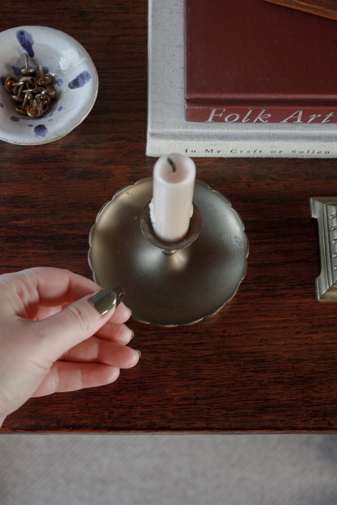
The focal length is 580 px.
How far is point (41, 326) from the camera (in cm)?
45.5
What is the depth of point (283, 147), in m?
0.565
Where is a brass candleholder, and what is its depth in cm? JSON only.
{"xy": [165, 263], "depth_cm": 52.1}
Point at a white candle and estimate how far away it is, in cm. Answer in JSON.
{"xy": [172, 196], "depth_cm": 39.3}
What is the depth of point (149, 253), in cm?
52.4
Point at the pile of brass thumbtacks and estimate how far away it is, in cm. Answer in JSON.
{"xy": [31, 91], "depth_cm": 54.9}
